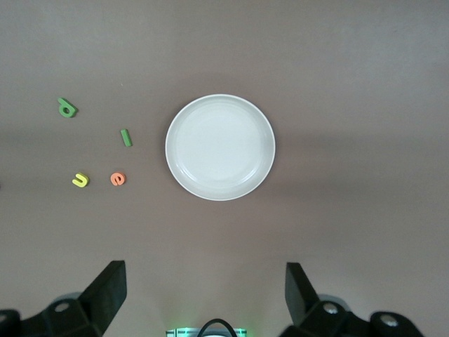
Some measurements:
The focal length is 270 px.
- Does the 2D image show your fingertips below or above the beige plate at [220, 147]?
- below
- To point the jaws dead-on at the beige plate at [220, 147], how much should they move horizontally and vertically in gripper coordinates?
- right: 4 mm / up: 61 mm
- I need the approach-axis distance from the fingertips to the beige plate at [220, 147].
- approx. 358 mm
